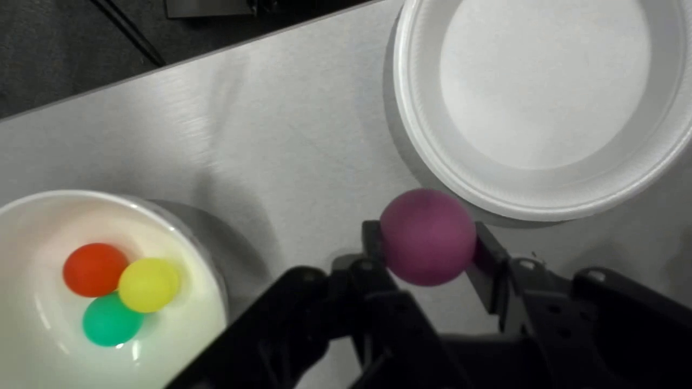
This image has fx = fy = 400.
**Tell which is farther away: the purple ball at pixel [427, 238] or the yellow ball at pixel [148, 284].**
The yellow ball sits farther back.

